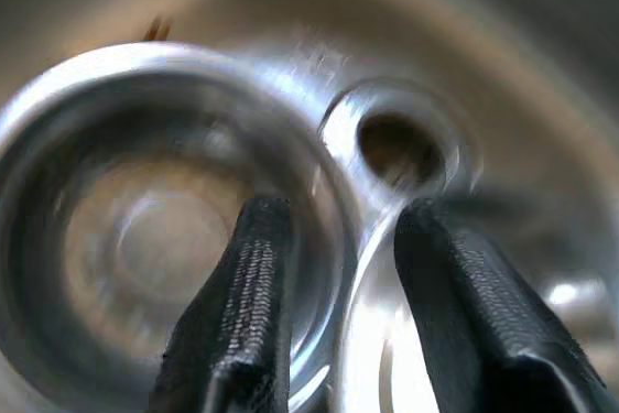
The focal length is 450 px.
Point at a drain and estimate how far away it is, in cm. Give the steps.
Position in the image: (399, 152)
Edge pixels: (367, 119), (427, 179)
Span in the image = sqrt((427 - 367)**2 + (179 - 119)**2) = 85 px
Real span ~ 5.4 cm
Distance = focal length * real span / span in the image = 450 * 5.4 / 85 = 28.6 cm
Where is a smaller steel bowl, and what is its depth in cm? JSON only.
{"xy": [151, 186], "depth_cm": 22.7}
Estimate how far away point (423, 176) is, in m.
0.280
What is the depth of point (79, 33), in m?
0.242
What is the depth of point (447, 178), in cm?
28.1
